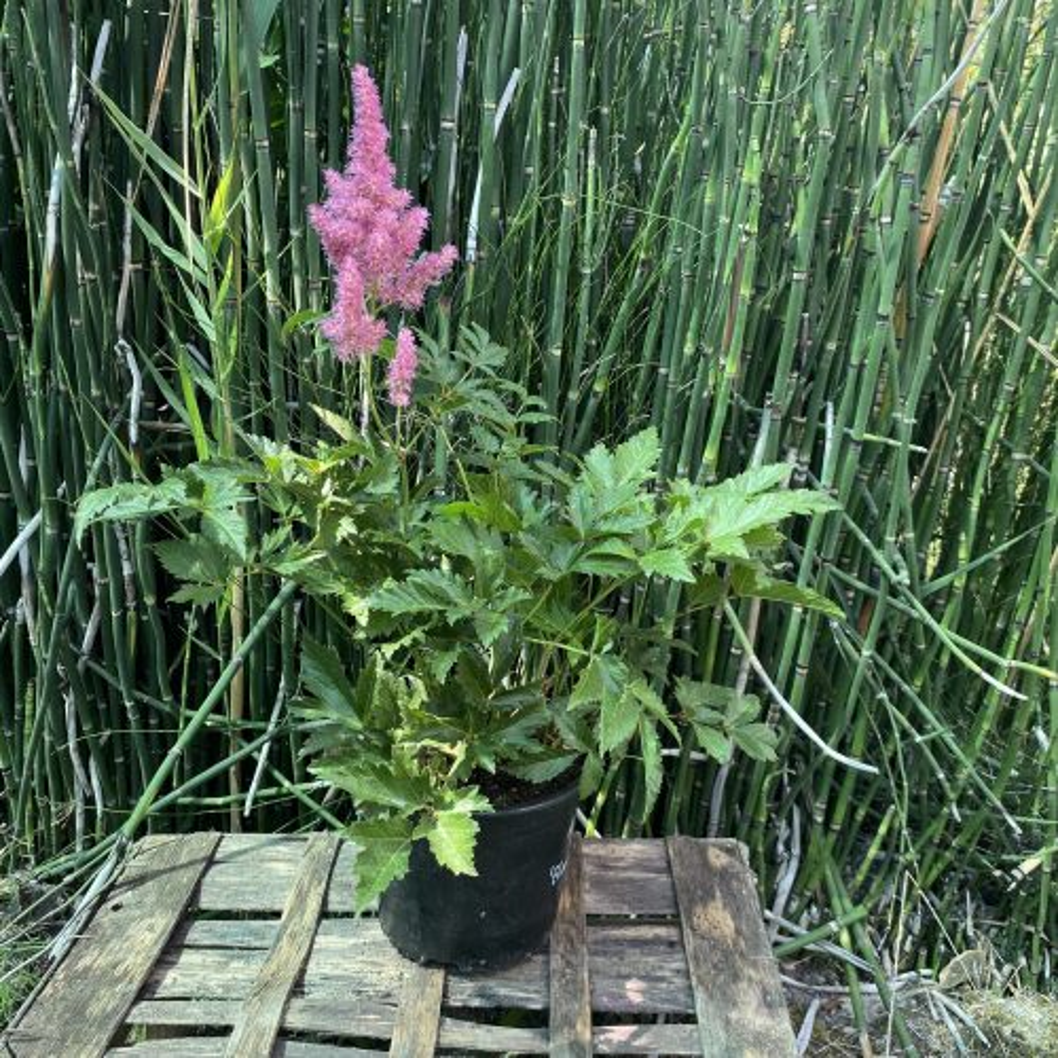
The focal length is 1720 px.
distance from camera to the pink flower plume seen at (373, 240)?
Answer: approx. 1.51 metres
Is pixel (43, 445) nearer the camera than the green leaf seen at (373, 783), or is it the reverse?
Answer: the green leaf seen at (373, 783)
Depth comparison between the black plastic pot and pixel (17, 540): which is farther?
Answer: pixel (17, 540)
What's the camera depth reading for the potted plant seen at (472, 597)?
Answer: approx. 1.51 metres
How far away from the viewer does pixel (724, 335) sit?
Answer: approx. 1.83 metres
